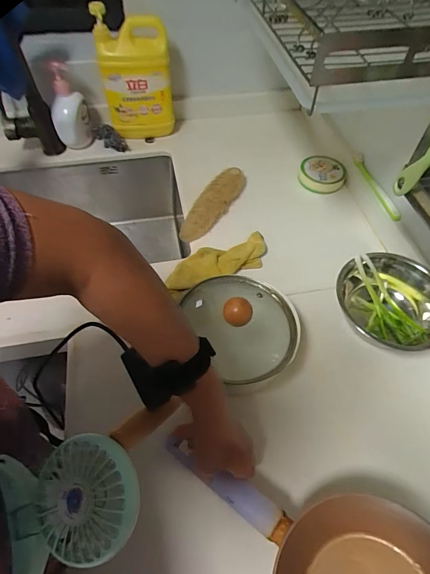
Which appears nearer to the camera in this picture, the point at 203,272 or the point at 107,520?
the point at 107,520

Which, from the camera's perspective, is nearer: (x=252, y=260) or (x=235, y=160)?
(x=252, y=260)

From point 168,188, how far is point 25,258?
731 millimetres

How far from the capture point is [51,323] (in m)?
0.597

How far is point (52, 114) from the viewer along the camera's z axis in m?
0.800

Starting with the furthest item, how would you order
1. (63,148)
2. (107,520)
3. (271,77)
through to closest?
(271,77), (63,148), (107,520)

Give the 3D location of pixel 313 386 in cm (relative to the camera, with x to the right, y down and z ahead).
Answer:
(14.9, 15.1, 54.1)

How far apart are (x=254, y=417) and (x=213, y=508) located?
0.122 metres

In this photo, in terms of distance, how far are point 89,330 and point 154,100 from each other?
21.59 inches

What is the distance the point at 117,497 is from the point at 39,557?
0.074 meters

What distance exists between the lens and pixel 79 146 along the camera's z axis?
848 mm

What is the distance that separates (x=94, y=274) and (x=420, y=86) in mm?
415

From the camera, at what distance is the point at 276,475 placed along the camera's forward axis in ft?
1.534

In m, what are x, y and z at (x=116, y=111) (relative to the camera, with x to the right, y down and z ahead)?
(-0.227, -0.404, 0.827)

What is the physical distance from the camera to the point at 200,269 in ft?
2.077

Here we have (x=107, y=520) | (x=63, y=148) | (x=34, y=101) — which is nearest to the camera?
(x=107, y=520)

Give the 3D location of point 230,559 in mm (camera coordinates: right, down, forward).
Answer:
(18, 325, 427)

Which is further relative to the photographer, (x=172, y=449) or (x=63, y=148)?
(x=63, y=148)

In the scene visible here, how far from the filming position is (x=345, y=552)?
40.8 centimetres

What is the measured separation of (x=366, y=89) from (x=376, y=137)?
27.23 inches

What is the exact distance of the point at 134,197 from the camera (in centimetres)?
96.3

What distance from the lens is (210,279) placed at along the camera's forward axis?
55.0 centimetres

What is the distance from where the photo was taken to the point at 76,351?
1.858 feet
